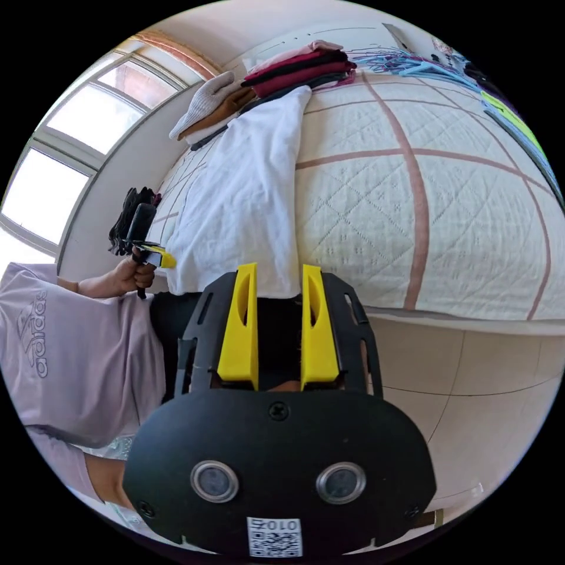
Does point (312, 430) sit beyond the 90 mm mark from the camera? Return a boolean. false
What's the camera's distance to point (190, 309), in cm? Maybe 28.1 cm.
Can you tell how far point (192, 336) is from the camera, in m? Maybe 0.072 m.
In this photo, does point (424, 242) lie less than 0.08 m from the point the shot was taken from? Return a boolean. false
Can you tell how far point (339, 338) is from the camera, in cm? Point (339, 338) sits about 7.2 cm away.
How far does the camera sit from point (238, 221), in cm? Depth: 19.0 cm.
